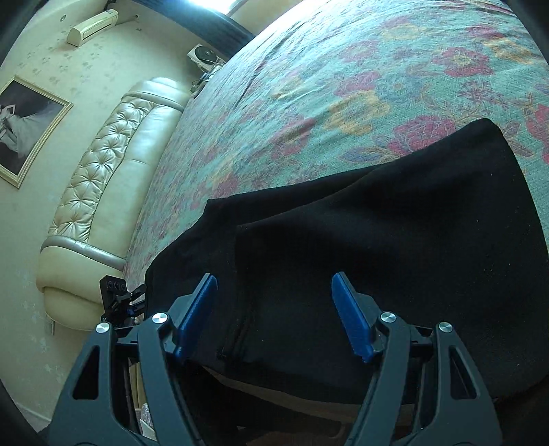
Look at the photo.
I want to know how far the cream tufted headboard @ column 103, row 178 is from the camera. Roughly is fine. It's about 97 centimetres away.
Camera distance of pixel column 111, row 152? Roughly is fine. 104 centimetres, roughly.
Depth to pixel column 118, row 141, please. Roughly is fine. Around 109 centimetres.
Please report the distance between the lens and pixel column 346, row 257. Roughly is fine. Pixel column 346, row 257 sits about 15 centimetres away.
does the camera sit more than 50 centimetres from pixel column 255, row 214 no
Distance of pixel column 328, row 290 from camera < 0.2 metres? yes
